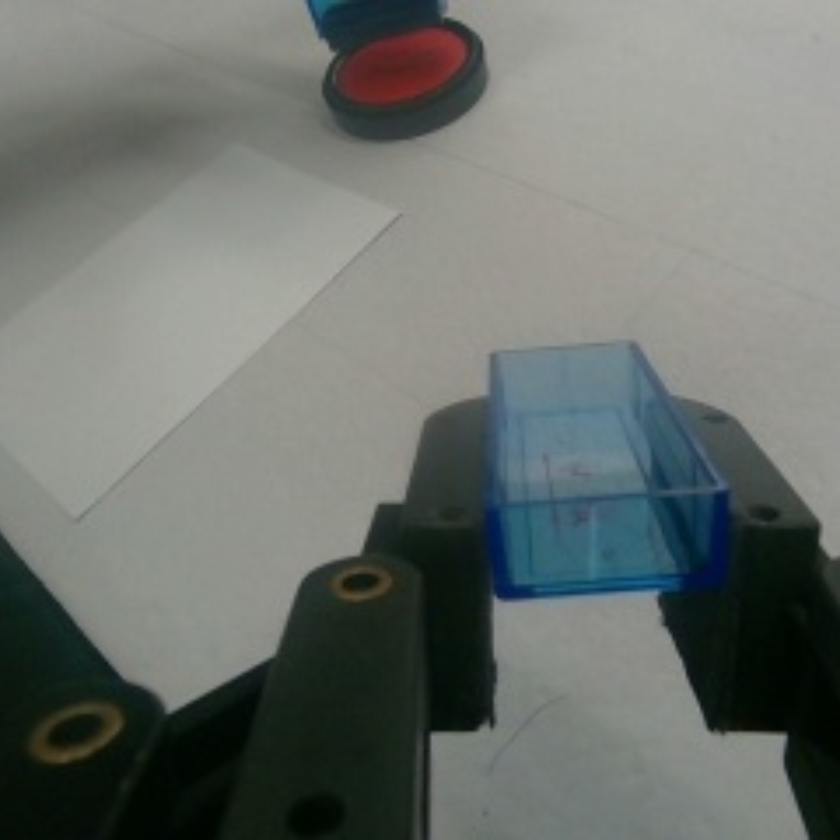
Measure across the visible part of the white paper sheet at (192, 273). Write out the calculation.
Physical size ≈ 14.6 cm
Edge pixels: (9, 448), (301, 171)
Size in the image = √((301 − 9)² + (448 − 171)²) = 402 px
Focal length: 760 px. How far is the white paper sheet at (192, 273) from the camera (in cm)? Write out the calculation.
Distance = focal length × physical size ÷ size in the image = 760 × 14.6 ÷ 402 = 27.6 cm
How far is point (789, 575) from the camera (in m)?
0.074
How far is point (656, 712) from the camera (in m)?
0.167
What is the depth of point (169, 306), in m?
0.274
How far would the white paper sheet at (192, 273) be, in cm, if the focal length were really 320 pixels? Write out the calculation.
Distance = focal length × physical size ÷ size in the image = 320 × 14.6 ÷ 402 = 11.6 cm
